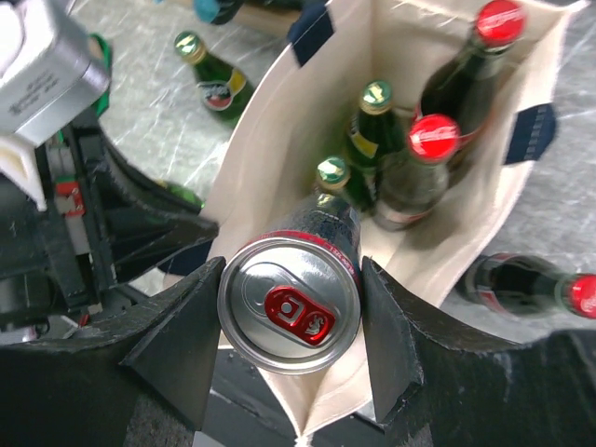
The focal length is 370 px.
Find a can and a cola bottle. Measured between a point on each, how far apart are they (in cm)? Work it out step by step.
Can: at (289, 297), depth ≈ 12.7 cm
Cola bottle: at (460, 92), depth ≈ 27.1 cm
Difference in the image plane ≈ 17.2 cm
Depth difference = 27.1 - 12.7 = 14.4 cm
Total distance = sqrt(difference in the image plane^2 + depth difference^2) = sqrt(17.2^2 + 14.4^2) = 22.4 cm
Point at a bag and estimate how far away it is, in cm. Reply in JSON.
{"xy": [348, 42], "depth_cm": 30.6}
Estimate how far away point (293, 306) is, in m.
0.13
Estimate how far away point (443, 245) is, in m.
0.31
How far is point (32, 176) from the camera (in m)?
0.15
